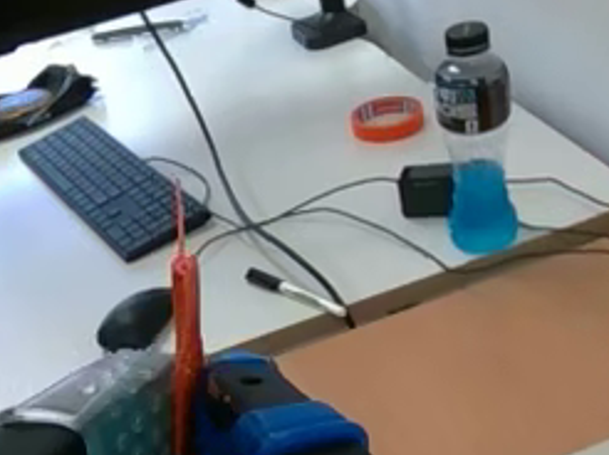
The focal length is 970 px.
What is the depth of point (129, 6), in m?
1.244
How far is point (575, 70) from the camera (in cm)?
109.1
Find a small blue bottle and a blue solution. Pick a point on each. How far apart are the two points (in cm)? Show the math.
Small blue bottle: pixel (471, 82), depth: about 86.5 cm
Blue solution: pixel (481, 218), depth: about 96.9 cm
Gap across the image: about 11.0 cm
Depth gap = 96.9 - 86.5 = 10.4 cm
Straight-line distance = sqrt(gap across the image^2 + depth gap^2) = sqrt(11.0^2 + 10.4^2) = 15.1 cm
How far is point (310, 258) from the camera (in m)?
1.028
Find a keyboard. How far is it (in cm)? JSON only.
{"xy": [107, 186], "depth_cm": 123.1}
